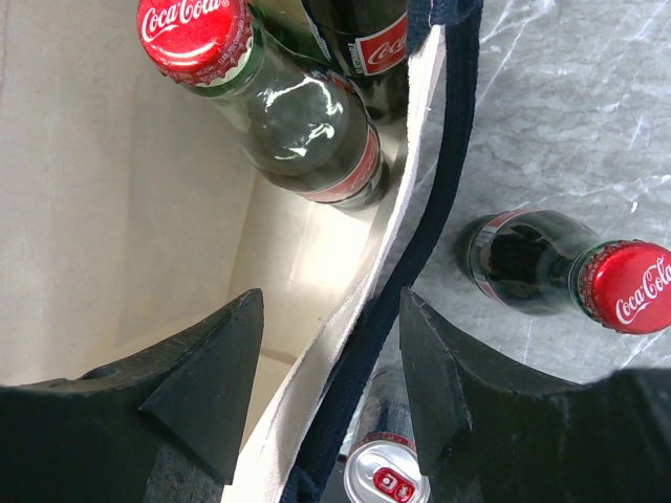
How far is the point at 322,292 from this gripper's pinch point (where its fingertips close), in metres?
0.23

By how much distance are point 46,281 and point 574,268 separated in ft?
0.76

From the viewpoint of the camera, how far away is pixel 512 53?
0.35 metres

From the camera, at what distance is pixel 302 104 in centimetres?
15.5

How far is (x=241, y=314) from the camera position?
0.12m

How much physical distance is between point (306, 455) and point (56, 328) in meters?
0.15

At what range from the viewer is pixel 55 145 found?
196mm

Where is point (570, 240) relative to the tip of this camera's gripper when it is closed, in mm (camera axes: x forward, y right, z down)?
(8, 92, -22)

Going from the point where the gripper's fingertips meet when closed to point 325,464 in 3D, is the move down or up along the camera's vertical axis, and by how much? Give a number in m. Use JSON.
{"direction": "down", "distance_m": 0.058}

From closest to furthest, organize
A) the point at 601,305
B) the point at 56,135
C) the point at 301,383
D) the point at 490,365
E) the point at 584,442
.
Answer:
the point at 584,442
the point at 490,365
the point at 601,305
the point at 301,383
the point at 56,135

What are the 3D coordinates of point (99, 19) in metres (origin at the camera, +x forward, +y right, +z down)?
(0.199, -0.119, -0.112)

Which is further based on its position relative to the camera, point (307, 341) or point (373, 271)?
point (307, 341)

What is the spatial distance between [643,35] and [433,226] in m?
0.26

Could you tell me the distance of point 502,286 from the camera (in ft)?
0.68

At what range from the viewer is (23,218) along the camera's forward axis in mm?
188

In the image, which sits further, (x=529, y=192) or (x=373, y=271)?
(x=529, y=192)

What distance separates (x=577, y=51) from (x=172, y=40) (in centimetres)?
35.9

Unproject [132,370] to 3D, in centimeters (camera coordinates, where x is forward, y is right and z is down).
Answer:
(7.7, -4.0, 2.3)

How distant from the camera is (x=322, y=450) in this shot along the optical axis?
14.5 cm

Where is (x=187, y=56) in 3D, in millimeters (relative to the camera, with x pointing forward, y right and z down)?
(95, -36, -45)

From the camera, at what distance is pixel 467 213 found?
36.0 centimetres

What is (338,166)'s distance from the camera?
18.9 centimetres

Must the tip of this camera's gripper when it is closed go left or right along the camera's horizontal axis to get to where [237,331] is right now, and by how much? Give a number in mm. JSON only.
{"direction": "left", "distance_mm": 24}

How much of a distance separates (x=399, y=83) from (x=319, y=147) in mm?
128

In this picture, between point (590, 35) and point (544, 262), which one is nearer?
point (544, 262)

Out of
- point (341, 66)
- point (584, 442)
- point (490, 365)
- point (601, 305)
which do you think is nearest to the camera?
point (584, 442)

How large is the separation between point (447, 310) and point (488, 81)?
0.20 meters
